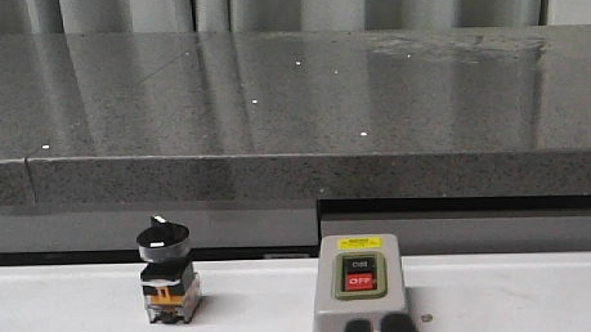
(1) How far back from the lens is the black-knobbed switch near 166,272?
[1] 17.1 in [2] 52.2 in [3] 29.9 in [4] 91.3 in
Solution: [1] 17.1 in
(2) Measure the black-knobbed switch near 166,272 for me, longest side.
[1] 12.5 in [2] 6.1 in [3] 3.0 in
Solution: [3] 3.0 in
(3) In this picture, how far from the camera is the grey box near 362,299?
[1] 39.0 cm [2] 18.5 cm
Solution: [1] 39.0 cm
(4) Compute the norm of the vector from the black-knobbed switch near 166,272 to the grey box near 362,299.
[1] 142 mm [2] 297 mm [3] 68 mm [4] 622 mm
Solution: [1] 142 mm
